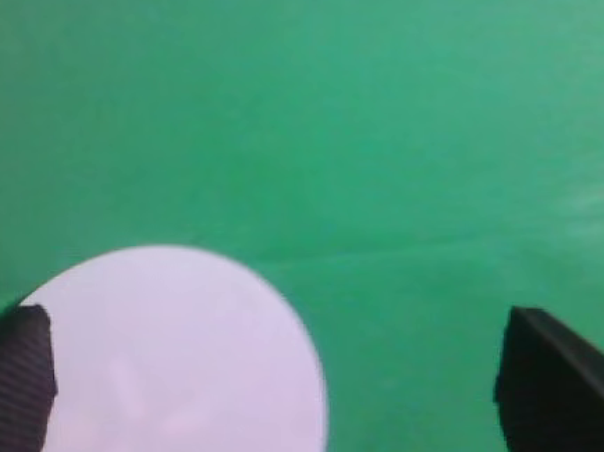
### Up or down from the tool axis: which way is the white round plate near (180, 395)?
down

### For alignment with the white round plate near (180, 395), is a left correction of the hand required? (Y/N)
Y

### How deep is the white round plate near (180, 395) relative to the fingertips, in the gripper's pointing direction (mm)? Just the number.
78

